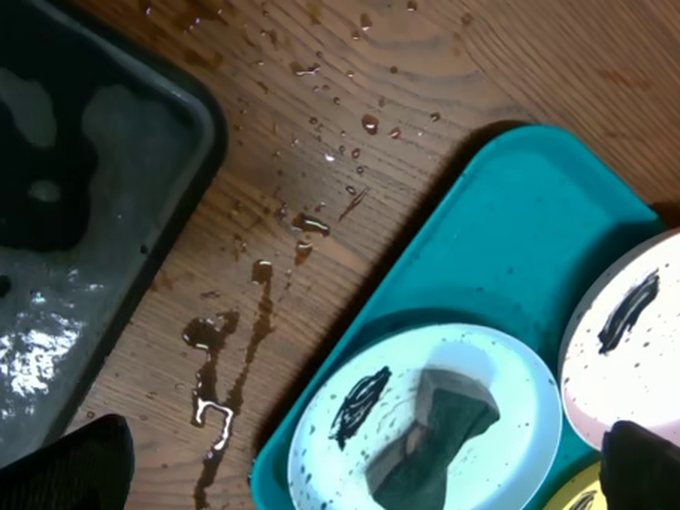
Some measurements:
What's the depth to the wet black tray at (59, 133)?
~8.9 inches
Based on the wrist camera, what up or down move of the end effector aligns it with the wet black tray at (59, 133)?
1.2 inches up
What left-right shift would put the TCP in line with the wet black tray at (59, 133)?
5.7 inches left
